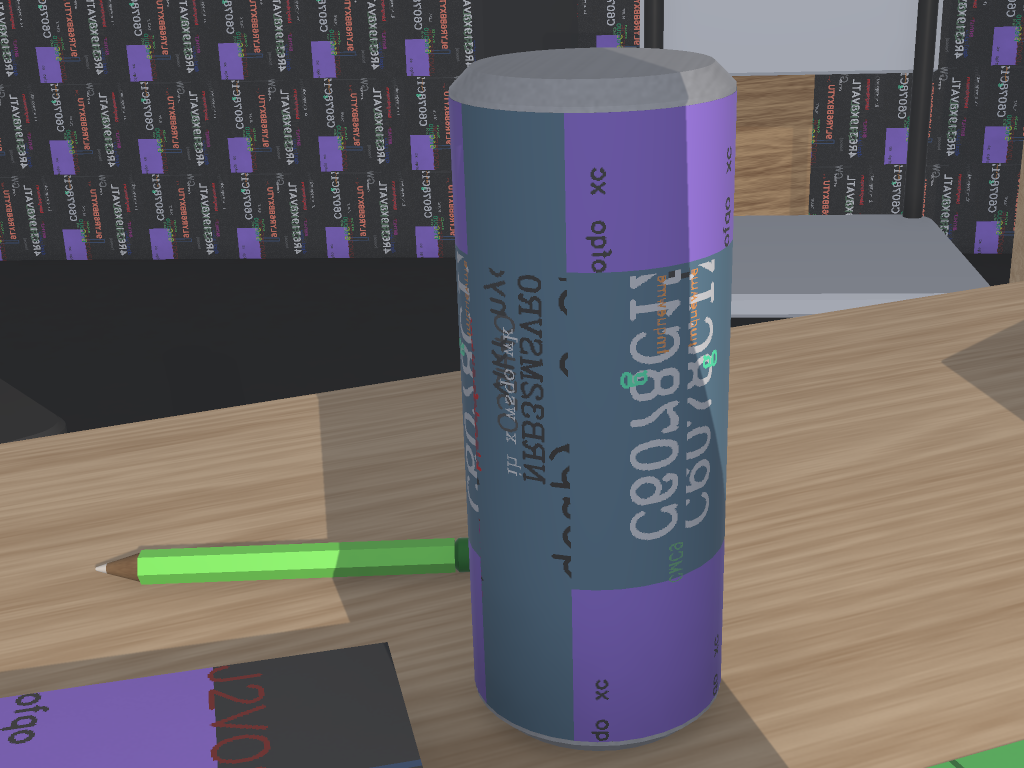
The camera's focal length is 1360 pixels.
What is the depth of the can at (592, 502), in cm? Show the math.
Actual size: about 13.7 cm
Opposite edges: (592, 48), (592, 750)
Size in the image = 750 - 48 = 702 px
Depth = focal length * actual size / size in the image = 1360 * 13.7 / 702 = 26.5 cm
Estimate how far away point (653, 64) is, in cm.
24.4
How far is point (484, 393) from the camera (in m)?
0.26
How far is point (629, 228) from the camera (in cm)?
23.4
